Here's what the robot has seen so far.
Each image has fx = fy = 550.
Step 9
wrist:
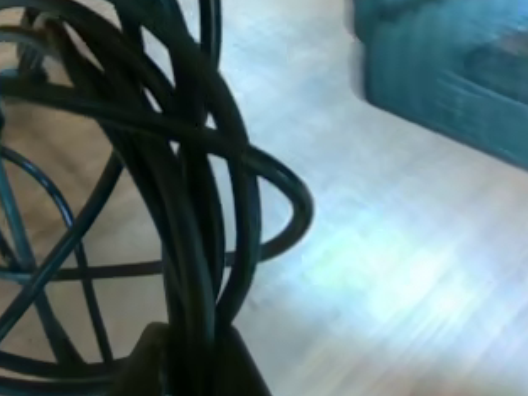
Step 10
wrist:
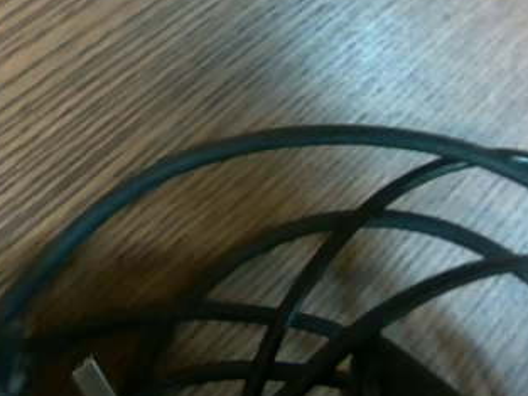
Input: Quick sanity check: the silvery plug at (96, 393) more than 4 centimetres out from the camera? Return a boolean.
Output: True
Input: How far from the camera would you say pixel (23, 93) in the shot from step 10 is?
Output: Roughly 10.3 centimetres
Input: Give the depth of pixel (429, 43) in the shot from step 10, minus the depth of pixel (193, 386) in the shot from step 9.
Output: 6.4 centimetres
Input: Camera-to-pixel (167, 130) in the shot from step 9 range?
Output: Roughly 7.8 centimetres
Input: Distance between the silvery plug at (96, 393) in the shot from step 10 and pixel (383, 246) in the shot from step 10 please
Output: Roughly 7.4 centimetres
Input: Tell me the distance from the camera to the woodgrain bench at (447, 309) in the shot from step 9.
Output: Roughly 37.1 centimetres
